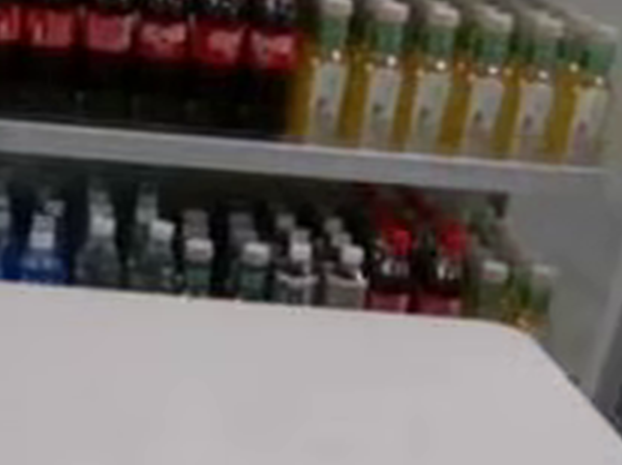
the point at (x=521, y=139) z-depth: 56.4 inches.
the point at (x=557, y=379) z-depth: 23.9 inches.
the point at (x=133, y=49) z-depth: 51.4 inches.
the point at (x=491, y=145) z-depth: 56.4 inches.
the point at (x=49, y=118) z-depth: 50.8 inches.
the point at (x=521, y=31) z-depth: 55.3 inches.
